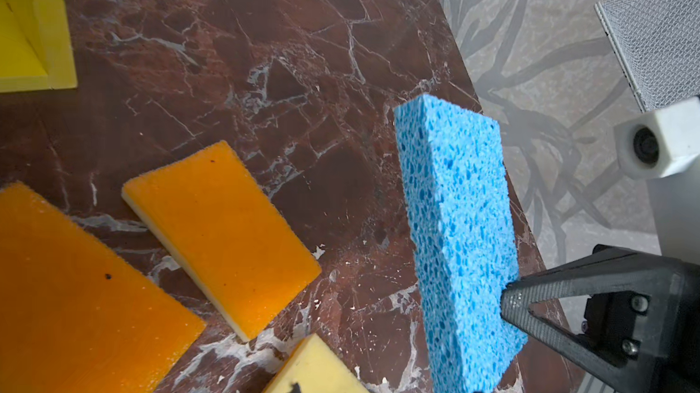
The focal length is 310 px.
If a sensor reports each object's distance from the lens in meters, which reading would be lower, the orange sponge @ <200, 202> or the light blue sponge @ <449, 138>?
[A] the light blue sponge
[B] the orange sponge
[A] the light blue sponge
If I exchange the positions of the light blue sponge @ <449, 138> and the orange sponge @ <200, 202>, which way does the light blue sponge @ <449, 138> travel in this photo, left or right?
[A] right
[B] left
[B] left
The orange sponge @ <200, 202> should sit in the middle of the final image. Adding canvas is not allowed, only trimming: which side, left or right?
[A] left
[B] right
[B] right
